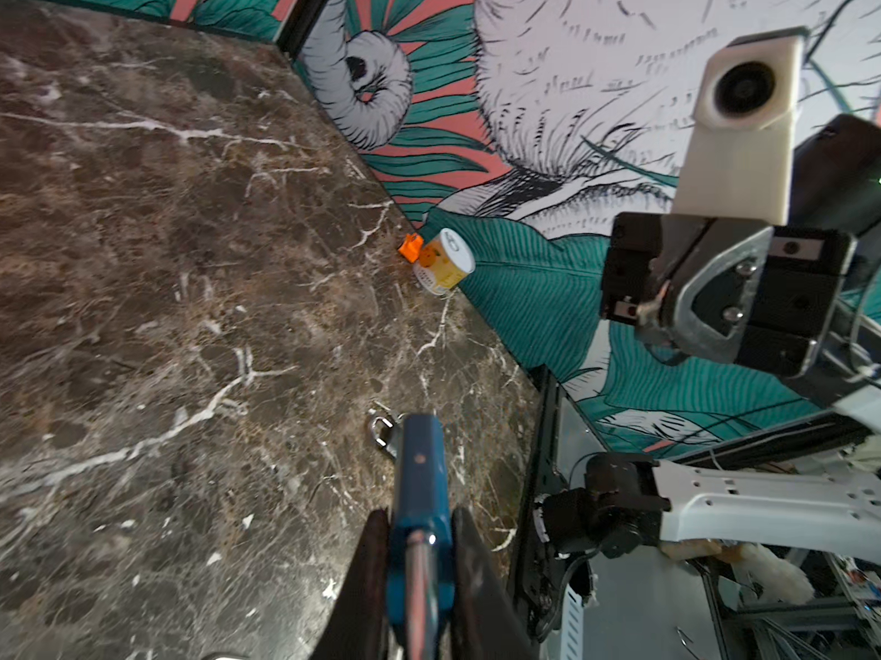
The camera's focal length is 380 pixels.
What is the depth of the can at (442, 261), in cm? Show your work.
Actual size ≈ 7.0 cm
Edges: (427, 243), (458, 281)
Size in the image = √((458 − 427)² + (281 − 243)²) = 49 px
Distance from the camera = focal length × actual size / size in the image = 380 × 7.0 / 49 = 54.3 cm
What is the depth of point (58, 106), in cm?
30.9
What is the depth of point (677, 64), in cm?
49.2
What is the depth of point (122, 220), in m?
0.302
